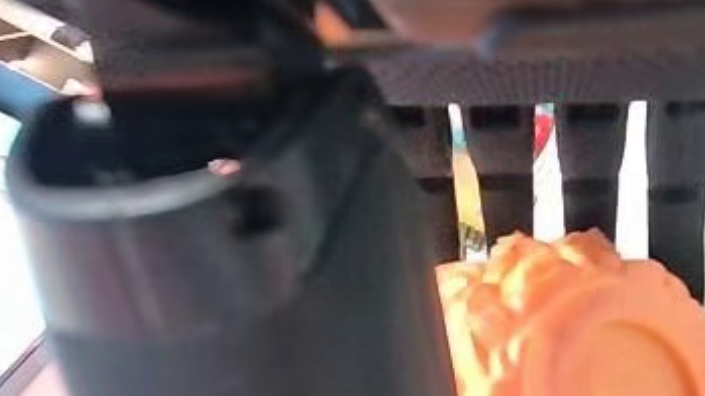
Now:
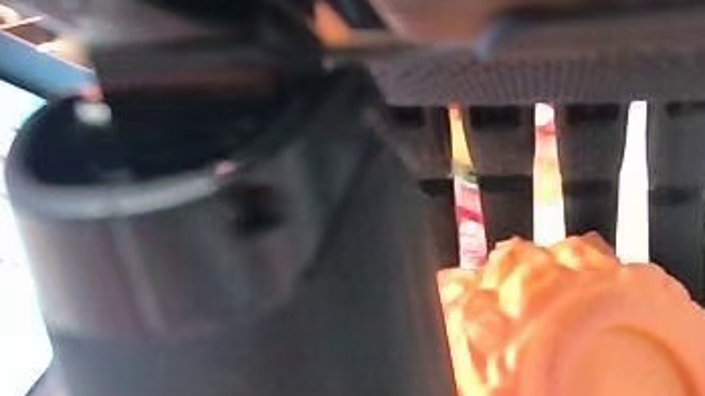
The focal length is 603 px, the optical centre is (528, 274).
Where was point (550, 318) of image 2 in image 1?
moved
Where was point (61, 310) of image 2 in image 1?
on the gripper
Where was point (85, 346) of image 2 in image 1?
on the gripper
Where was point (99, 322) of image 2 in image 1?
on the gripper
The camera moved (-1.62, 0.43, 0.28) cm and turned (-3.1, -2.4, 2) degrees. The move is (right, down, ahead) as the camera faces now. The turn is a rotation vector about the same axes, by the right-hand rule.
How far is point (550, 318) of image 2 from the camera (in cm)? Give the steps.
In image 1: it moved, so can't triangulate
Depth by eye ≈ 11.0 cm
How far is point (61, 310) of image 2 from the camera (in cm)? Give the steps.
In image 1: it moves with the camera, so can't triangulate
Depth by eye ≈ 4.1 cm
